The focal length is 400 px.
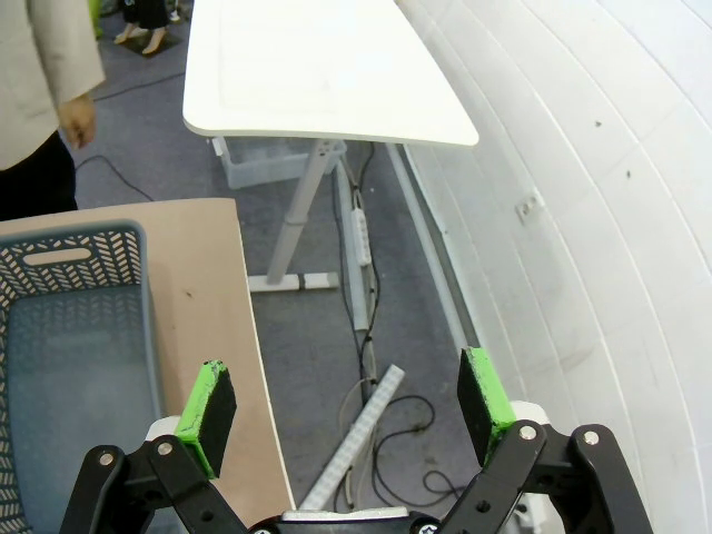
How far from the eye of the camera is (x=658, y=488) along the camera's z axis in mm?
814

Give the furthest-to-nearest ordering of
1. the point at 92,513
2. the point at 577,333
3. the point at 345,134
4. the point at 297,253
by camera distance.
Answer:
the point at 297,253 → the point at 577,333 → the point at 345,134 → the point at 92,513

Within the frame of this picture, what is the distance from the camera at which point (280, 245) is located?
1.203 m

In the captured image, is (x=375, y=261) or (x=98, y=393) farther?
(x=375, y=261)

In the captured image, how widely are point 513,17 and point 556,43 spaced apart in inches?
9.70

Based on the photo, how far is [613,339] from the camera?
100.1 centimetres

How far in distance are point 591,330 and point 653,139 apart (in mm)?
591

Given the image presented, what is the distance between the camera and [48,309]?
0.385 metres

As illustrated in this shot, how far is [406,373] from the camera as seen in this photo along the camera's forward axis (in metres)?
1.486

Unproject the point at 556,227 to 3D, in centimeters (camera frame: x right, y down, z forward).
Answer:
(63.9, -15.9, 117.6)

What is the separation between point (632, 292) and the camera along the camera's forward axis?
3.065ft

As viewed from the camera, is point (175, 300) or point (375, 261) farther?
point (375, 261)

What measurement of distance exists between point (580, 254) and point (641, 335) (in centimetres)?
31.4

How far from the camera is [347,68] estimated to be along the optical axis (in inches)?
30.50

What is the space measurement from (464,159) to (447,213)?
10.09 inches

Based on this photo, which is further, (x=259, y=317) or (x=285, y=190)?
(x=285, y=190)

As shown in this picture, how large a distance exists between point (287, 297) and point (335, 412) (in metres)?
0.454

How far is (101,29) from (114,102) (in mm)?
838

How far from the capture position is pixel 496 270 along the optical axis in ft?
4.823

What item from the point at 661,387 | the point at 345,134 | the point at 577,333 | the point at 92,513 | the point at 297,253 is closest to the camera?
the point at 92,513

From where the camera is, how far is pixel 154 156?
155.0 centimetres

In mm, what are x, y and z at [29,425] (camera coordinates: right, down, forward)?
(-366, 166, 323)

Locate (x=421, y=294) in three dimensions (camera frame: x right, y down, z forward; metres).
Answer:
(0.269, 0.071, 1.669)
